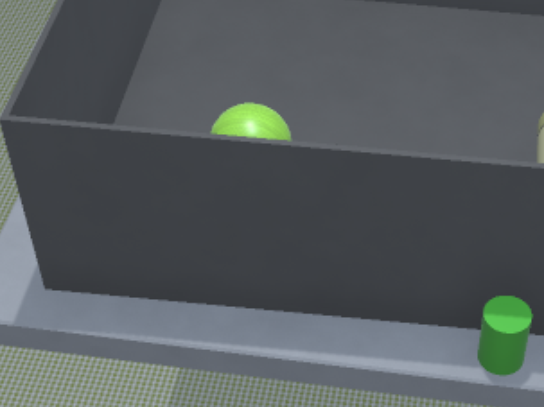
Input: Guess how far the cylinder at 503,334 is from the lens.
Output: The cylinder at 503,334 sits 813 millimetres from the camera.
Input: From the camera's viewpoint, is the spot at 510,312 closer in than the spot at 193,124?
Output: Yep.
Input: What distance separates the spot at 79,280 from the camera?
Output: Looking through the camera, the spot at 79,280 is about 908 millimetres away.
Input: Which object has the greater depth, the spot at 376,255 or the spot at 320,43?
Output: Of the spot at 376,255 and the spot at 320,43, the more remote from the camera is the spot at 320,43.
Input: Please give distance of the cylinder at 503,334 from the spot at 79,280.
Output: The cylinder at 503,334 and the spot at 79,280 sit about 318 millimetres from each other.
Input: Tell me the distance from the viewpoint to the spot at 496,167.
Output: The distance from the camera to the spot at 496,167 is 758 millimetres.
Input: How far does the camera sit from the spot at 476,88?
Output: The spot at 476,88 has a depth from the camera of 1066 millimetres.
Input: Estimate how far the spot at 320,43 lies from the spot at 496,167 in the physical scene.
Output: The distance of the spot at 496,167 from the spot at 320,43 is about 394 millimetres.
